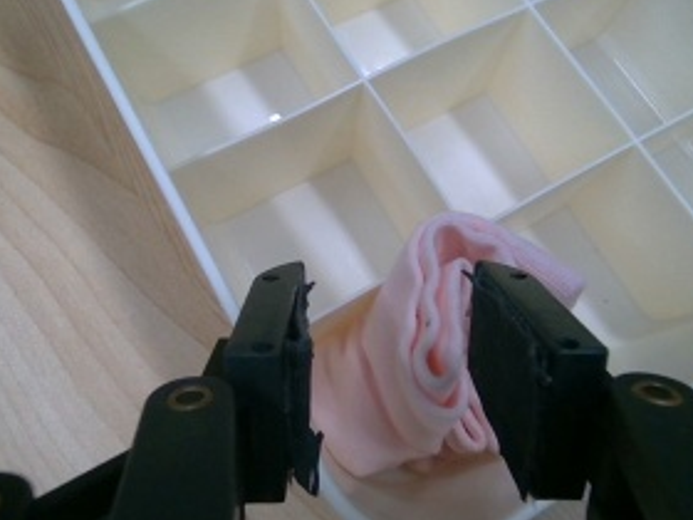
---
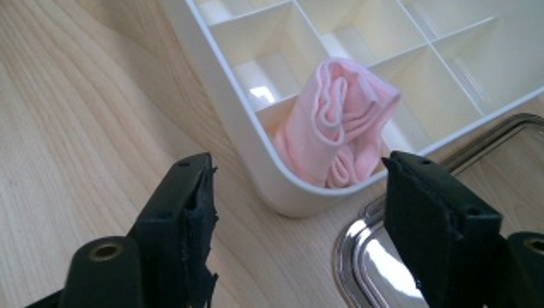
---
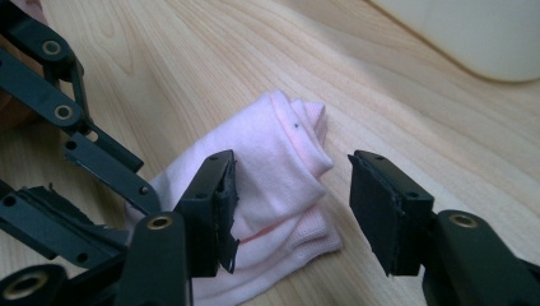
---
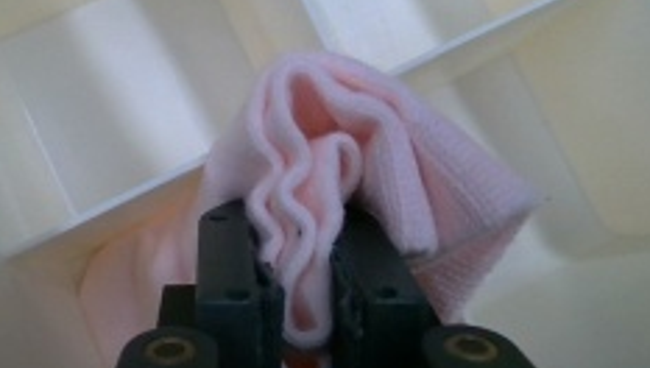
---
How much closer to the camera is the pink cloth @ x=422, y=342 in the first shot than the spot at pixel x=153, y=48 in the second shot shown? 0.127 m
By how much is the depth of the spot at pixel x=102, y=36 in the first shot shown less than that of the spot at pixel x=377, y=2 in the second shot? 0.077 m
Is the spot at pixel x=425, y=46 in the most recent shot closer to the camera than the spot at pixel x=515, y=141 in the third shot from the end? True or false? true
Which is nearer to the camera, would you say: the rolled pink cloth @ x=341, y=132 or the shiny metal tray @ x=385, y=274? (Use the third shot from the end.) the rolled pink cloth
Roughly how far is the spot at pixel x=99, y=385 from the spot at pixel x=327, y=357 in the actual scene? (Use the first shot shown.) 0.079 m
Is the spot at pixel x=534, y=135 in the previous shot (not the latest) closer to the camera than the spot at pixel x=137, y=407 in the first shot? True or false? true
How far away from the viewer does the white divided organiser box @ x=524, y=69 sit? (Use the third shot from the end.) 0.238 m
